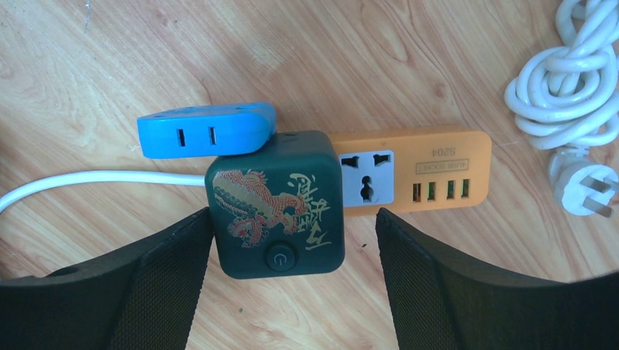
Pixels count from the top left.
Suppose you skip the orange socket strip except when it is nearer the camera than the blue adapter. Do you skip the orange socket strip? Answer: yes
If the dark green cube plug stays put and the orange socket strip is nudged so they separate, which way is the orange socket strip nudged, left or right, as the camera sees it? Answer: right
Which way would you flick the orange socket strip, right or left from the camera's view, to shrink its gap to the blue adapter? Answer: left
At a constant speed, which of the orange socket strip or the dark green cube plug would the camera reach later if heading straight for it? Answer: the orange socket strip
